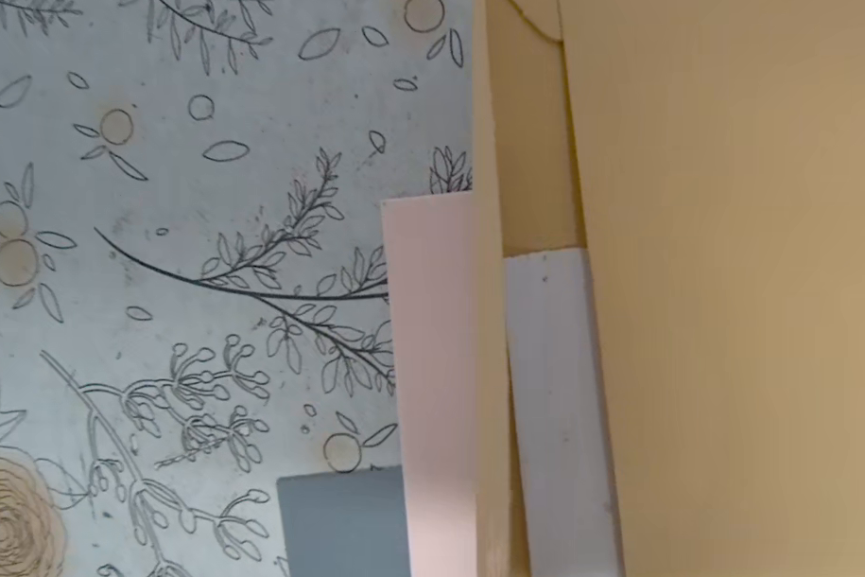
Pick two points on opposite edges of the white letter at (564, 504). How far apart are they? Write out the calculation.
True size ~ 1.8 cm
Opposite edges: (525, 509), (615, 499)
Size in pixels = sqrt((615 - 525)**2 + (509 - 499)**2) = 91 px
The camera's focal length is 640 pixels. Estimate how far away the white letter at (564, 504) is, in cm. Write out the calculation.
Depth = focal length * true size / size in pixels = 640 * 1.8 / 91 = 12.7 cm
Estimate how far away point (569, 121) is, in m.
0.12
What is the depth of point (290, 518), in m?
0.15
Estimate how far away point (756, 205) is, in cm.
11.9
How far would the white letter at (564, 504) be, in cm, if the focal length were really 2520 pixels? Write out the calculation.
Depth = focal length * true size / size in pixels = 2520 * 1.8 / 91 = 49.8 cm
